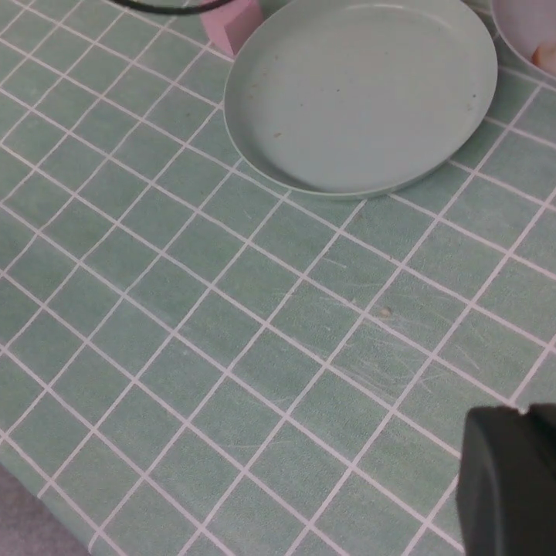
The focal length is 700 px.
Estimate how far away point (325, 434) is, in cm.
41.0
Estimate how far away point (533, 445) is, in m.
0.096
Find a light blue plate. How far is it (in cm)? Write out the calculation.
Position in the image: (362, 79)
Edges: (225, 99), (491, 99)
Size in pixels = 491 - 225 = 266 px
True size ~ 18.8 cm
Depth = focal length * true size / size in pixels = 700 * 18.8 / 266 = 49.5 cm
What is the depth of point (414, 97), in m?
0.492
